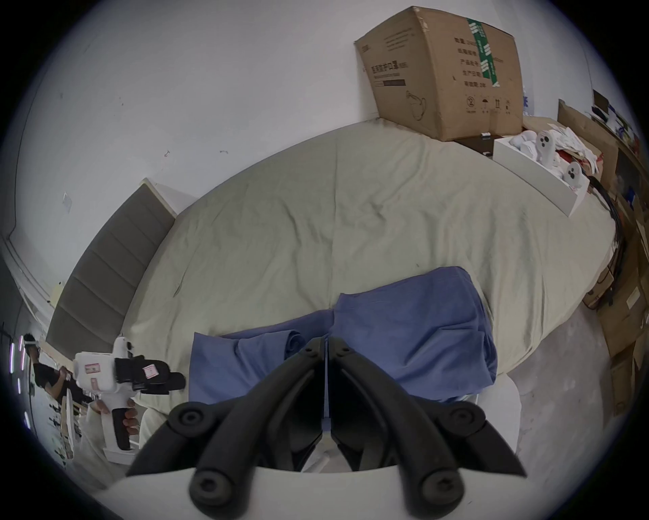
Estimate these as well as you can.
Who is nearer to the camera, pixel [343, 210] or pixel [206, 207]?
Pixel [343, 210]
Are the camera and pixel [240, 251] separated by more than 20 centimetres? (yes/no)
Yes
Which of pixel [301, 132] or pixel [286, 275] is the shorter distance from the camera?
Pixel [286, 275]
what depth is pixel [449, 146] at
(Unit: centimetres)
About 45.6 centimetres
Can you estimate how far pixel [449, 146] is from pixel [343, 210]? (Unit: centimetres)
About 44.3 centimetres
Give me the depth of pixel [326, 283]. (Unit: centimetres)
About 29.9 centimetres
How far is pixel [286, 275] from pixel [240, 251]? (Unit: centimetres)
About 17.7 centimetres
